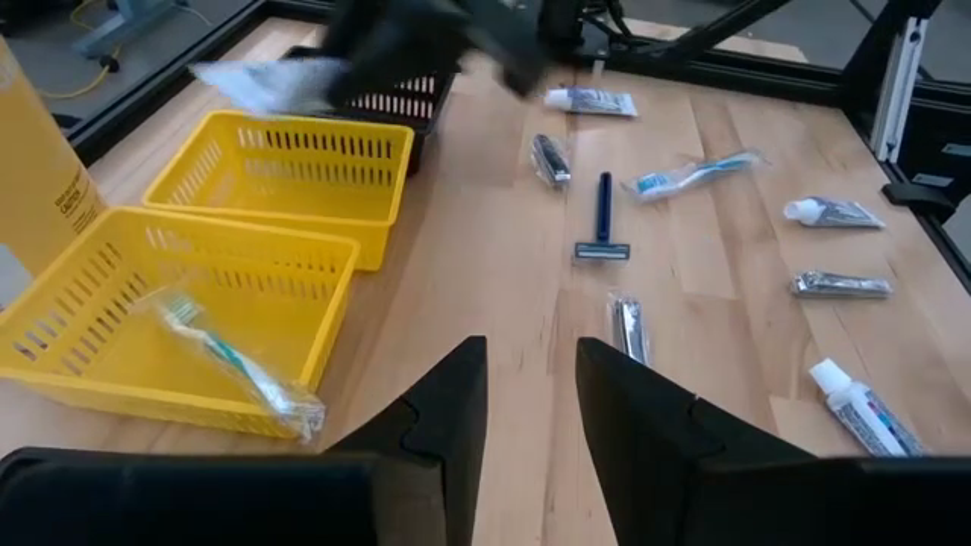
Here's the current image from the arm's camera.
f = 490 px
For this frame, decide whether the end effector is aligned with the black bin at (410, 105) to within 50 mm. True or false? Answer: false
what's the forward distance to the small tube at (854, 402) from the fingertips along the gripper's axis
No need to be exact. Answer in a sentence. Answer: The gripper's remaining advance to be level with the small tube at (854, 402) is 152 mm.
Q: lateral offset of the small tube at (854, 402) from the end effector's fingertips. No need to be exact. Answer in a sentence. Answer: Relative to the jaws, the side-to-side position of the small tube at (854, 402) is 208 mm right.
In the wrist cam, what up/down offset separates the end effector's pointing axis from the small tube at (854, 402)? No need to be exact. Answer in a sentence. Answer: Looking through the wrist camera, the vertical separation between the gripper's forward line and the small tube at (854, 402) is 114 mm down.
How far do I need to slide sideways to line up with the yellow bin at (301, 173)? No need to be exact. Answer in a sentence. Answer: The left/right displacement of the yellow bin at (301, 173) relative to the tool tip is 164 mm left.
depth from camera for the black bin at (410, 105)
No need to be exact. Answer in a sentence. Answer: Seen from the camera, the black bin at (410, 105) lies at a depth of 473 mm.
